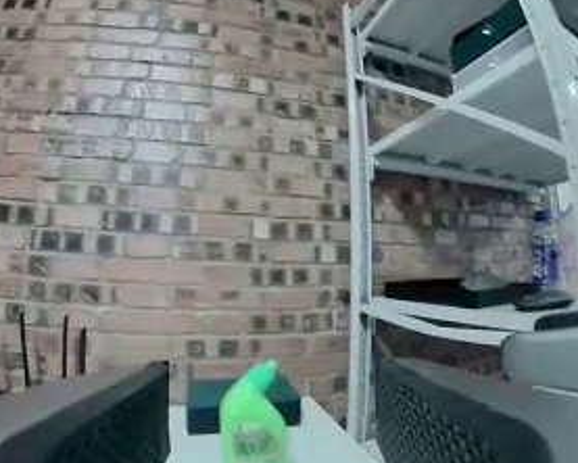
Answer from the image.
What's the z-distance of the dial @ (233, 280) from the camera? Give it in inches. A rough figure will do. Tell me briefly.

I can't find the dial in this picture.

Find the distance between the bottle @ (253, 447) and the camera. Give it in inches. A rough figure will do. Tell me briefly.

The distance from the camera to the bottle @ (253, 447) is 14 inches.

